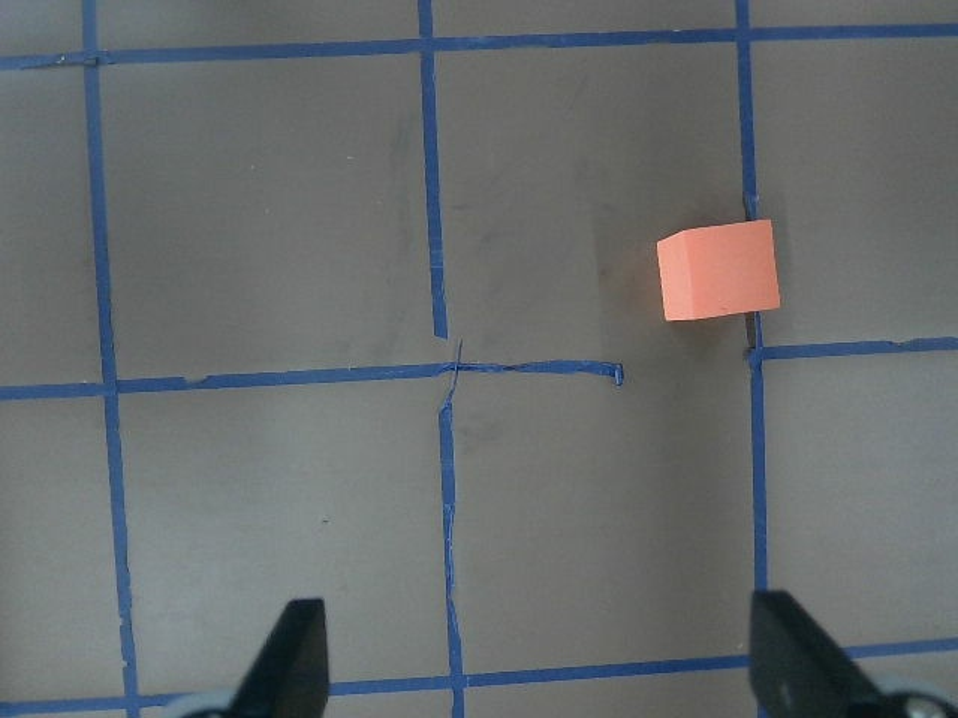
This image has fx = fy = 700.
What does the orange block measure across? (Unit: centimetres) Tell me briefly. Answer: 7.8 centimetres
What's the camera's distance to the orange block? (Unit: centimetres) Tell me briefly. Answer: 46.1 centimetres from the camera.
